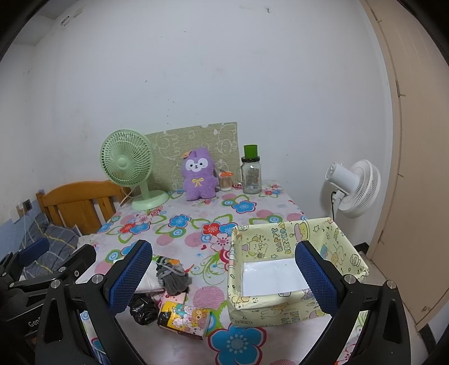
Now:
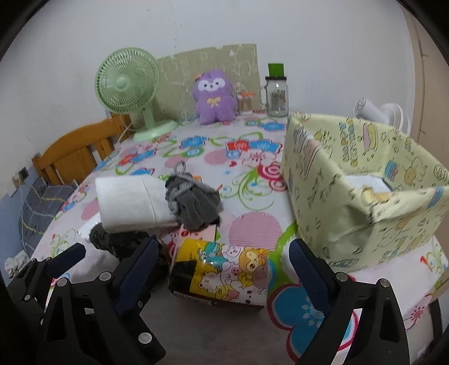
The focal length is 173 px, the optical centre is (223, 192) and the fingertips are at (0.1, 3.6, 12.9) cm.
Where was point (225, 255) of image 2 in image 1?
[185, 310]
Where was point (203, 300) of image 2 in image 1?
[173, 330]
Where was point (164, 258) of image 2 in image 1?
[155, 309]
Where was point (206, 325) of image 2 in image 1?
[175, 343]
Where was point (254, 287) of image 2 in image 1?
[198, 327]
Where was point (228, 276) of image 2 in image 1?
[186, 321]
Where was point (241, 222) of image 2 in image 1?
[201, 291]
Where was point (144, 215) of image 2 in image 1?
[145, 285]
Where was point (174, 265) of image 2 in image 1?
[160, 313]
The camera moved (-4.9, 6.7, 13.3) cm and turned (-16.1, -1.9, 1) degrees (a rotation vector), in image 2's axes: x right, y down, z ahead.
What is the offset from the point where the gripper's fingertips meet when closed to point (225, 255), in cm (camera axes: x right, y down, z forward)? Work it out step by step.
Match in image 1: (185, 310)
Lens distortion: too large to triangulate
Depth by eye ~ 12.9 cm
Right of the camera ~ 0.2 cm
Down from the camera ~ 4.9 cm
Offset = (right, down, depth) - fingertips = (0.2, 4.9, 12.9) - (0.1, 3.6, 12.9) = (0.1, 1.3, 0.0) cm
Between the fingers? maybe
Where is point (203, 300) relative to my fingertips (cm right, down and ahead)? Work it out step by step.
Match in image 1: (173, 330)
Lens distortion: too large to triangulate
Depth by eye ~ 11.0 cm
Right of the camera ~ -1.5 cm
Down from the camera ~ 8.0 cm
Offset = (right, down, depth) - fingertips = (-1.5, 8.0, 11.0) - (0.1, 3.6, 12.9) = (-1.6, 4.4, -1.9) cm
Between the fingers? no
